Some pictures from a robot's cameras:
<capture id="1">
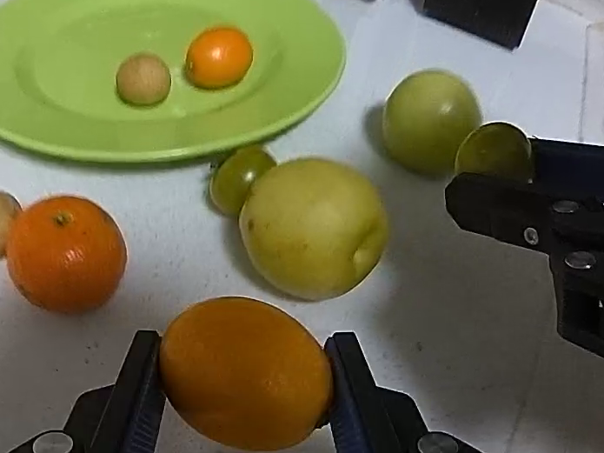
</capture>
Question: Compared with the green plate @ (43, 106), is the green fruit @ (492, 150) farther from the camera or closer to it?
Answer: closer

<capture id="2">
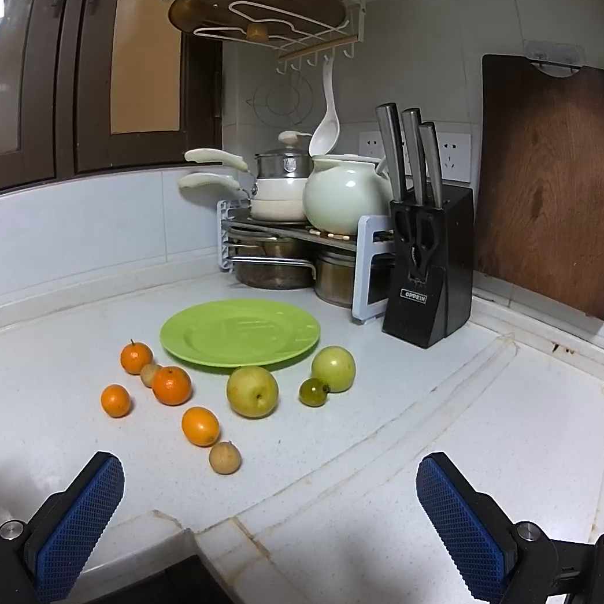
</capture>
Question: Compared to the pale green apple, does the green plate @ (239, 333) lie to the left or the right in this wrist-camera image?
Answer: left

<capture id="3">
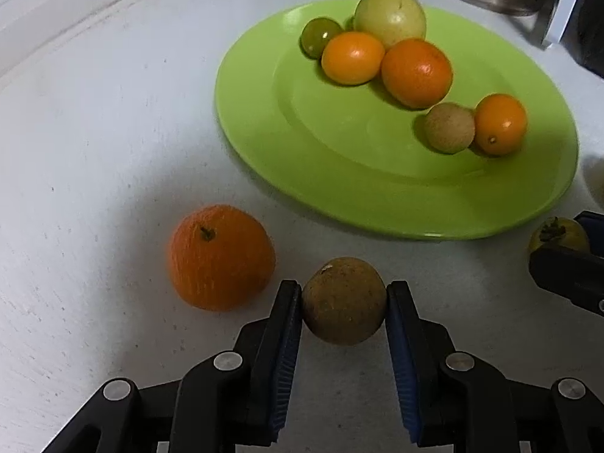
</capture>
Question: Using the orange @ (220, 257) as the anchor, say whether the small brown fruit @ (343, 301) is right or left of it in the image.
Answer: right

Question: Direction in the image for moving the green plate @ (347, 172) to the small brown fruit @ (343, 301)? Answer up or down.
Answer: down

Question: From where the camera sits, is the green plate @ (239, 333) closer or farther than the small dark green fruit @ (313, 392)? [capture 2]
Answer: farther

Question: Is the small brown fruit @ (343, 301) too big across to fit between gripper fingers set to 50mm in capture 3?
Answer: no

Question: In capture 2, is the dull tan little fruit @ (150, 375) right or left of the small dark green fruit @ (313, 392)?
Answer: left

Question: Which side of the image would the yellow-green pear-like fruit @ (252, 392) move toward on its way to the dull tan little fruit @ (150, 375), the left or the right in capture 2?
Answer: left

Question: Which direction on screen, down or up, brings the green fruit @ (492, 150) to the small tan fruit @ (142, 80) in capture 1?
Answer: up

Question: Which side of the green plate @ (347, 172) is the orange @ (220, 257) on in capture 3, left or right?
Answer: left

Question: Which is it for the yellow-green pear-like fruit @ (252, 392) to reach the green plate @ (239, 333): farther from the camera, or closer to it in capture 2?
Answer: farther

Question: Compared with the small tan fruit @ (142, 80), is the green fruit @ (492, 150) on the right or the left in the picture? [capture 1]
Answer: right

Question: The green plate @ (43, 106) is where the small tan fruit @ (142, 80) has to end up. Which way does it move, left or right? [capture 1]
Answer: left

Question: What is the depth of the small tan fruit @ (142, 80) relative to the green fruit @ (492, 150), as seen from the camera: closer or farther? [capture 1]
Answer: farther

